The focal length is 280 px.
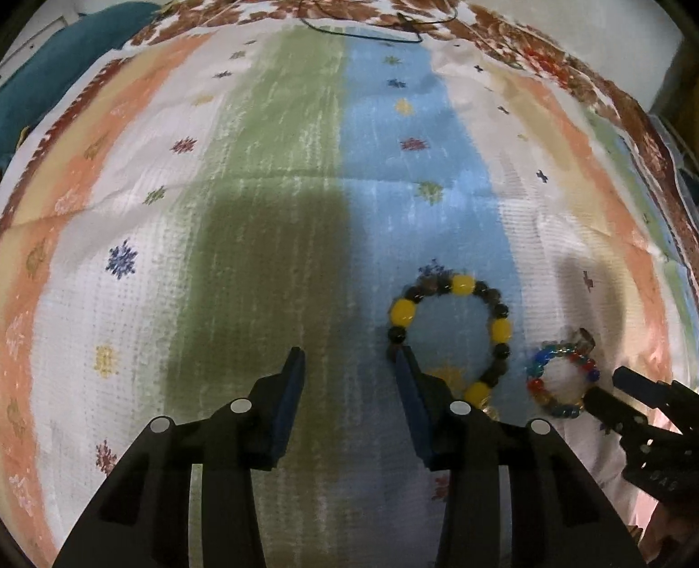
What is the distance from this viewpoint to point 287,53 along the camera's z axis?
245 mm

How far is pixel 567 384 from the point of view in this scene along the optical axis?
0.132 metres

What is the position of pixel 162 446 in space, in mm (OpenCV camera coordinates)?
(-50, 43, 52)

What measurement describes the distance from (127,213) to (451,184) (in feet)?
0.746

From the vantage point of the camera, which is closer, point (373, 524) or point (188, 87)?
point (373, 524)

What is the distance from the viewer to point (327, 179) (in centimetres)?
16.6

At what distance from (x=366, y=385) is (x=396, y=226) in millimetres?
91

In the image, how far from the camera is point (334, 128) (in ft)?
0.629

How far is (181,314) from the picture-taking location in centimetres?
12.3

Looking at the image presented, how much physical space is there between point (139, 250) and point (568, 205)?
0.341m

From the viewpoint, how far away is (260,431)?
67mm

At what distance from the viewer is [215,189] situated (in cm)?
15.5

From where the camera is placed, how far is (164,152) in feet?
0.551

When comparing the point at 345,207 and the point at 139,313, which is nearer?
the point at 139,313

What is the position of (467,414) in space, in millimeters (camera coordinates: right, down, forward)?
(34, 38, 70)

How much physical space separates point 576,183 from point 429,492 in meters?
0.321

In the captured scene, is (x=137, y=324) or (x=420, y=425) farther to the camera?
(x=137, y=324)

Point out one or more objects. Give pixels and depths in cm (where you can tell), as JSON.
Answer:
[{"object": "striped patterned cloth", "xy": [299, 168], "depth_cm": 17.2}, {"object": "teal cloth", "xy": [36, 92]}, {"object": "thin black cord", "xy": [368, 28]}, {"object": "yellow-and-dark bead bracelet", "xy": [452, 335]}, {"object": "smaller multicoloured bead bracelet", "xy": [561, 380]}]
